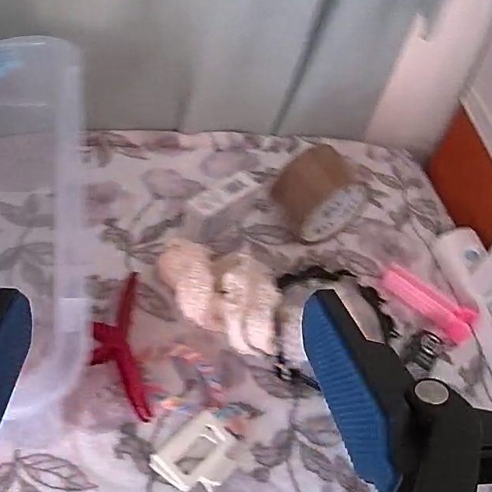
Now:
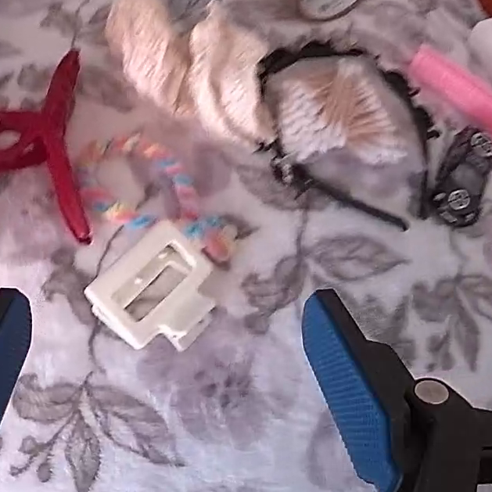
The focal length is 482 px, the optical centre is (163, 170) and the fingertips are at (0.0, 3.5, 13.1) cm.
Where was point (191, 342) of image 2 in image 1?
[218, 487]
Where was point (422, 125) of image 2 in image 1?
[387, 329]
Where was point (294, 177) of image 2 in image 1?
[290, 376]
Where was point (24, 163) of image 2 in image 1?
[99, 360]
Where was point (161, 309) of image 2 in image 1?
[201, 467]
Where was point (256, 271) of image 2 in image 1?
[261, 440]
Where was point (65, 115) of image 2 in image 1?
[128, 324]
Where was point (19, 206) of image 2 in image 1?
[94, 390]
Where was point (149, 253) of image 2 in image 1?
[195, 433]
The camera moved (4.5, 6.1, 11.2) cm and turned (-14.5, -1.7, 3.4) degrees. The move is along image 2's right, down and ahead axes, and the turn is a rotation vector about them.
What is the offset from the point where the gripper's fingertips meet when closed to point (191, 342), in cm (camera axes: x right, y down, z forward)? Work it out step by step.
Same point in image 1: (218, 487)
Lens distortion: too large to triangulate
Estimated depth ≈ 22.0 cm
Right of the camera ≈ 1.3 cm
Down from the camera ≈ 8.2 cm
From the fingertips = (right, down, depth) − fingertips = (1.3, 8.2, 22.0) − (0.0, 3.5, 13.1) = (1.3, 4.7, 8.9) cm
Between the fingers? no
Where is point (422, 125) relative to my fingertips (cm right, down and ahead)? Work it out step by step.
Same point in image 1: (387, 329)
Lens distortion: too large to triangulate
Estimated depth ≈ 28.0 cm
Right of the camera ≈ 16.8 cm
Down from the camera ≈ -2.9 cm
From the fingertips = (right, down, depth) − fingertips = (16.8, -2.9, 28.0) − (0.0, 3.5, 13.1) = (16.8, -6.4, 14.9) cm
Between the fingers? no
